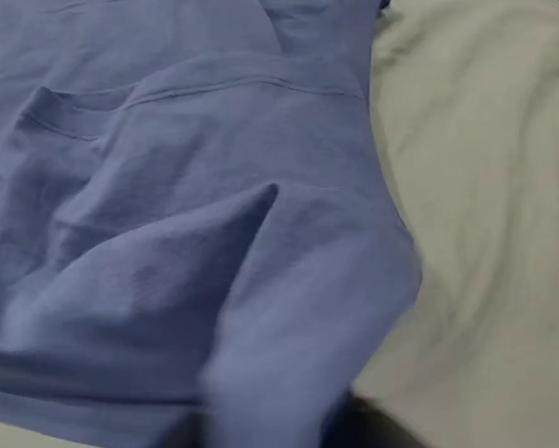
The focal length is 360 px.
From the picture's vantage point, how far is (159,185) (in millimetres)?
140

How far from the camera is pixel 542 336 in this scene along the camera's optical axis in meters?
0.121

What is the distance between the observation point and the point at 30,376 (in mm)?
108

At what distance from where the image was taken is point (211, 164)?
142 mm

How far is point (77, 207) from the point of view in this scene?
5.48 inches

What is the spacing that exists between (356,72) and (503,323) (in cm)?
14.3

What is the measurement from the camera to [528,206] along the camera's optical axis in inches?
5.79

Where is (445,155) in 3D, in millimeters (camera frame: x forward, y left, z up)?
(159, -80, 33)

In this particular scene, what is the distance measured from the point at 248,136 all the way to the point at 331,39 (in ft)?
0.309

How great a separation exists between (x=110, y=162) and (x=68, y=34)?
0.152 m

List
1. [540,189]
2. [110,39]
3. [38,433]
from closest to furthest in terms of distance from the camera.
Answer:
[38,433] < [540,189] < [110,39]

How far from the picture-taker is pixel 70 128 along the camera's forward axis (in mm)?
165

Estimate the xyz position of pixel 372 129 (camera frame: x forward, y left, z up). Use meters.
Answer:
(0.165, -0.044, 0.045)

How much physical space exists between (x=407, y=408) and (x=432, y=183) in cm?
9.6

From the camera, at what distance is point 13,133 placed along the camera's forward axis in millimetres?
161

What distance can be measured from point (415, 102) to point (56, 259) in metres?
0.189

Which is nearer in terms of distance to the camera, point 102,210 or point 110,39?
point 102,210

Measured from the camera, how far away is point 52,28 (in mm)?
218

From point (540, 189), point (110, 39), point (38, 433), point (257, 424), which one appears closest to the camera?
point (257, 424)

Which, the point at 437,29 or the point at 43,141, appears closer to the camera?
the point at 43,141

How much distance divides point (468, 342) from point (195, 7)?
251 millimetres

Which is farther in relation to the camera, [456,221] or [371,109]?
[371,109]

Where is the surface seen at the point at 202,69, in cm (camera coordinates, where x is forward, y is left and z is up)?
(16.7, 3.9, 7.7)
